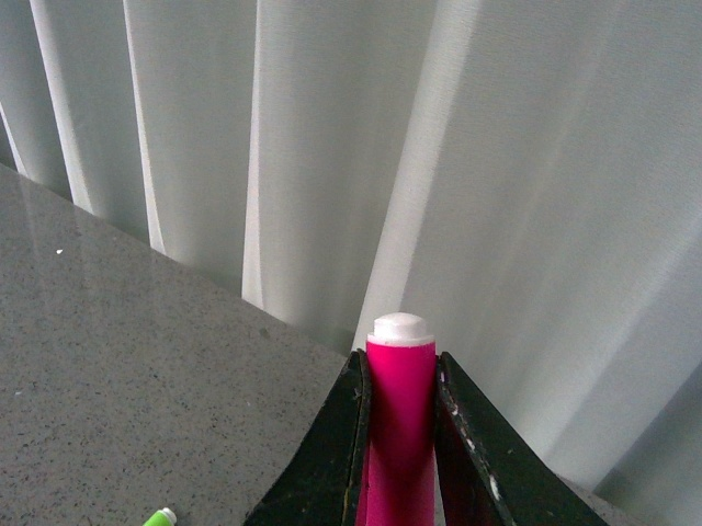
viewer distance to the surface at <222, 19> (inches) ... 14.3
relative depth the surface at <536, 36> wrt the surface at <417, 487> (inches) ... 6.2
lens-to-surface at <201, 369> distance (inches) ... 15.0
range offset the surface at <3, 221> behind the surface at <299, 392> (inches) ... 6.3
the surface at <366, 484> camera distance (inches) ... 3.5
spatial distance the surface at <3, 221> to the surface at <299, 392> (inches) ... 17.7
the surface at <536, 36> / the surface at <201, 369> distance (inches) ... 13.8
direct distance the surface at <417, 487>–the surface at <366, 484> (inches) ... 0.4
